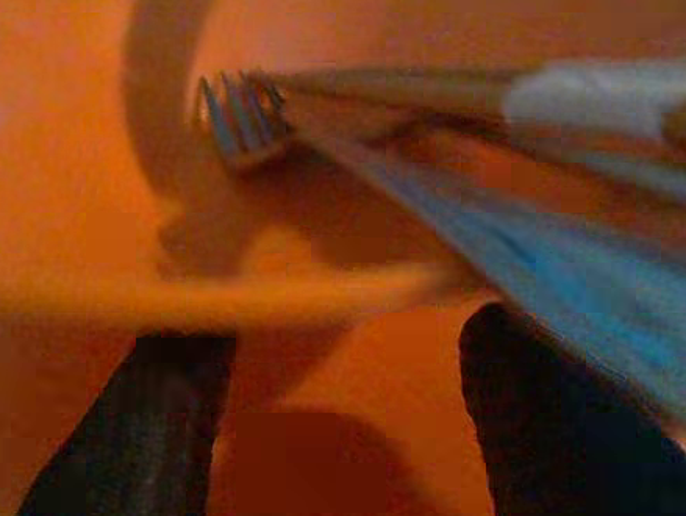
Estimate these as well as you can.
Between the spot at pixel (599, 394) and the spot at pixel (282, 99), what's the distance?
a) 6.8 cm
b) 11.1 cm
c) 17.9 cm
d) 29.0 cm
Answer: b
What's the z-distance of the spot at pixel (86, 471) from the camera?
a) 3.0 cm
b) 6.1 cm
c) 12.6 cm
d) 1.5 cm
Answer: b
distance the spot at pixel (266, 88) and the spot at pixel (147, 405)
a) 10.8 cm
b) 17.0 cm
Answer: a
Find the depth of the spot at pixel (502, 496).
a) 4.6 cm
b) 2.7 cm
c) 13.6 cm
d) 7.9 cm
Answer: d
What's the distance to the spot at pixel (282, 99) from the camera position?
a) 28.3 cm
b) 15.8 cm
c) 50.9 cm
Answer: b
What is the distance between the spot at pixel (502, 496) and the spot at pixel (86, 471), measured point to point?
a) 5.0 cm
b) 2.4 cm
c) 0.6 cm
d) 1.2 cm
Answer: a
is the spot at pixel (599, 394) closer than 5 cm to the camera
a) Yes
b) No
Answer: b
